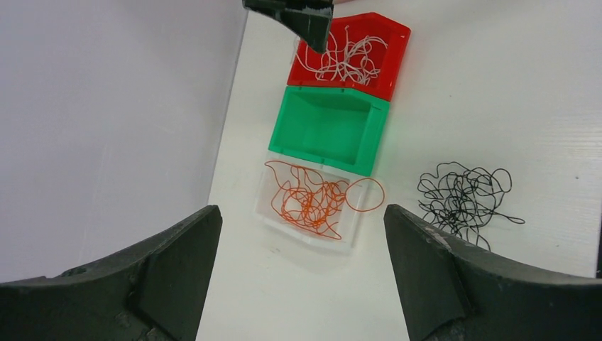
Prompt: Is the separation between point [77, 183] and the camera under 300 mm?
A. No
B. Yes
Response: A. No

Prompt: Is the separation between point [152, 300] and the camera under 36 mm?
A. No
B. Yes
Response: A. No

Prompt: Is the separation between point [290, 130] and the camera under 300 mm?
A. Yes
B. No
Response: B. No

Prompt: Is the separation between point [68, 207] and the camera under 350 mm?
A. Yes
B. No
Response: B. No

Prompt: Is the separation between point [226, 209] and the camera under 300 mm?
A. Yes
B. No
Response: B. No

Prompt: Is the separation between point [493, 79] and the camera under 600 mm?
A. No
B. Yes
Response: B. Yes

